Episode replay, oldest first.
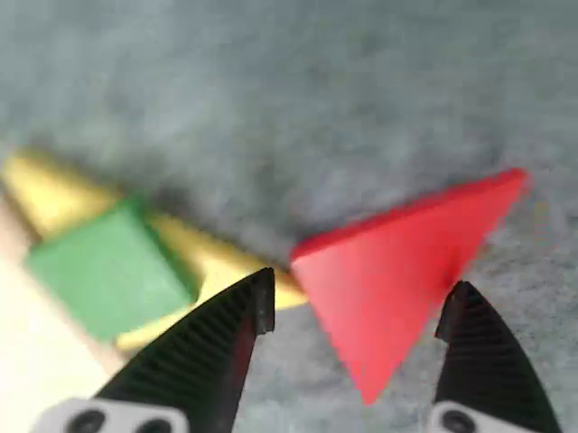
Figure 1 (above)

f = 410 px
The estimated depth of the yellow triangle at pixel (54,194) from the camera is 115 mm.
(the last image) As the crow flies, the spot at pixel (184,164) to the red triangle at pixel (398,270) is 72 mm.
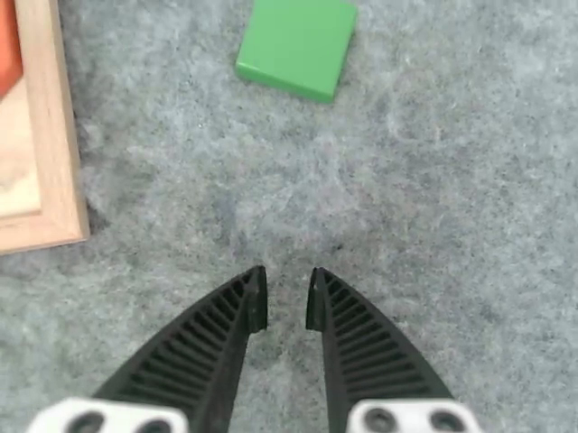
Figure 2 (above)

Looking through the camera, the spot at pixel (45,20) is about 130 mm away.
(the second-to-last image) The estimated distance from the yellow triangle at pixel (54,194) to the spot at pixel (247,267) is 59 mm.
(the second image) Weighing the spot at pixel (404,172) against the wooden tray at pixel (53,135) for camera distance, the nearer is the wooden tray at pixel (53,135).
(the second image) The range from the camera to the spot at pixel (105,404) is 72 mm.
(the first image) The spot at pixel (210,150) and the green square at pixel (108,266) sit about 45 mm from each other.
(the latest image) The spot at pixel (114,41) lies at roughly 144 mm from the camera.
